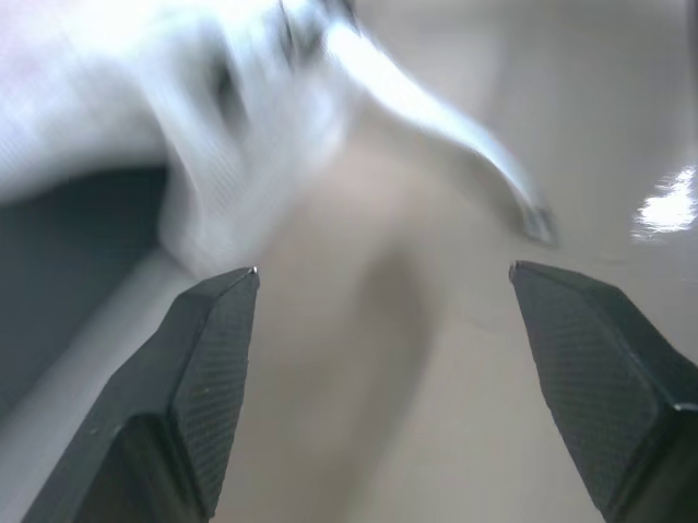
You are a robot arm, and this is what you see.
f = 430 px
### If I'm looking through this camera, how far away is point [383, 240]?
17.5 centimeters.

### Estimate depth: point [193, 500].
6.4 centimeters.

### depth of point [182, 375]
6.0 centimeters.

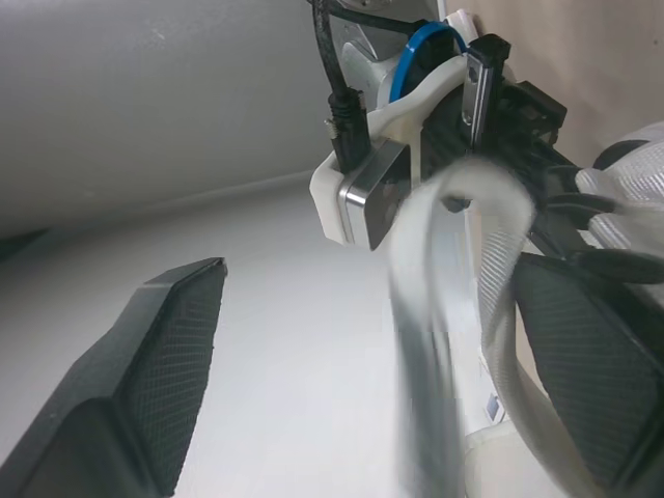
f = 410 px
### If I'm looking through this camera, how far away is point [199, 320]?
8.2 centimeters.

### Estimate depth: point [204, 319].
8.5 centimeters.

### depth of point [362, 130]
16.0 centimeters.

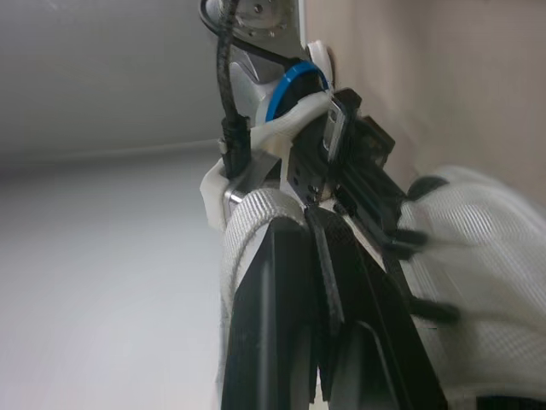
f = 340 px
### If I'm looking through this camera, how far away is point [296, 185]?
19.7 centimeters.

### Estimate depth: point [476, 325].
7.9 centimeters.

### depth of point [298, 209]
9.4 centimeters.

